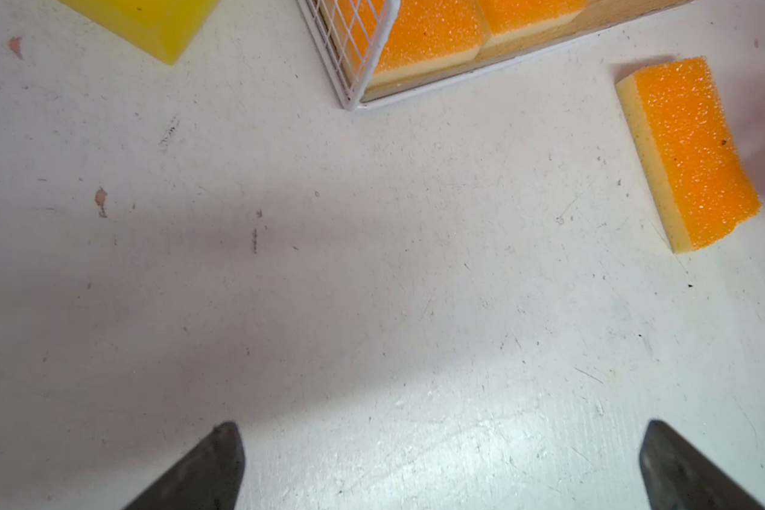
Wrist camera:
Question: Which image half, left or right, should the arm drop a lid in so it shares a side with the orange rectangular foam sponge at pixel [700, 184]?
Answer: right

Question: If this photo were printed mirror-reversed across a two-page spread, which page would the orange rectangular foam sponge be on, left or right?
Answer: left

